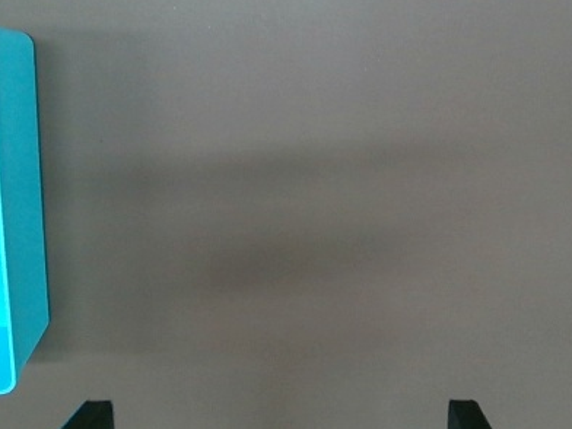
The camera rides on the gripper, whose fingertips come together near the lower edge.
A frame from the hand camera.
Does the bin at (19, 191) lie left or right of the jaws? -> Left, as far as I can tell.
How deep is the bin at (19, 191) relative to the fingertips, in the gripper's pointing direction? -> 322 millimeters ahead.
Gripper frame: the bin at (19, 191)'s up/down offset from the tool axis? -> Move 38 millimeters up.
